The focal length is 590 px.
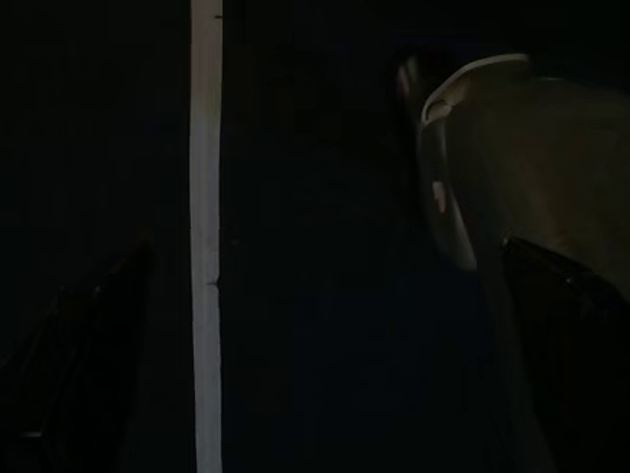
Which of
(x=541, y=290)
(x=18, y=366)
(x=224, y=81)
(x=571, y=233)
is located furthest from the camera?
(x=224, y=81)

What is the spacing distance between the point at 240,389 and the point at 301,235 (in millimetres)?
192

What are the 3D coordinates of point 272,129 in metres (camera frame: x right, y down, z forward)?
(-0.044, -0.109, 0.595)

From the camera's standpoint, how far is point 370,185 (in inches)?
23.95

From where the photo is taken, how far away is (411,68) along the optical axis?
1.913 feet

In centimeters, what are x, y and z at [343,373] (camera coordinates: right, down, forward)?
(3.1, 15.1, 66.2)

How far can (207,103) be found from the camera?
59.0 cm

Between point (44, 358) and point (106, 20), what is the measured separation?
57.5cm

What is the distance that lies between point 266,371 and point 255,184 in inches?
8.28

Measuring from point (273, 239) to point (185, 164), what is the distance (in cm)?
12.1

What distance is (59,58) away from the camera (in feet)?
1.909

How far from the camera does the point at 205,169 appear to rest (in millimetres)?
605

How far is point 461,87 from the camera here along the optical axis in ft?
0.956

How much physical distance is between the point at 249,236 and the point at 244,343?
4.80 inches

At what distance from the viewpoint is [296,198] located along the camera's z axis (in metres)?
0.613

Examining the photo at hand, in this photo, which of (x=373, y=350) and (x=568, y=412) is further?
(x=373, y=350)

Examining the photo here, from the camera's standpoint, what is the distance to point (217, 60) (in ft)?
1.903

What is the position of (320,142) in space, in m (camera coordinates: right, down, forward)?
(0.005, -0.096, 0.598)

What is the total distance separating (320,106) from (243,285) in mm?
207

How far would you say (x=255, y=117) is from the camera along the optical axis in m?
0.593

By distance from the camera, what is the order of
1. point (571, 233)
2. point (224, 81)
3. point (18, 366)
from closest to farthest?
point (18, 366), point (571, 233), point (224, 81)

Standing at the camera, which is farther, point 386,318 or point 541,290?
point 386,318

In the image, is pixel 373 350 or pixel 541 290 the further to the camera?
pixel 373 350
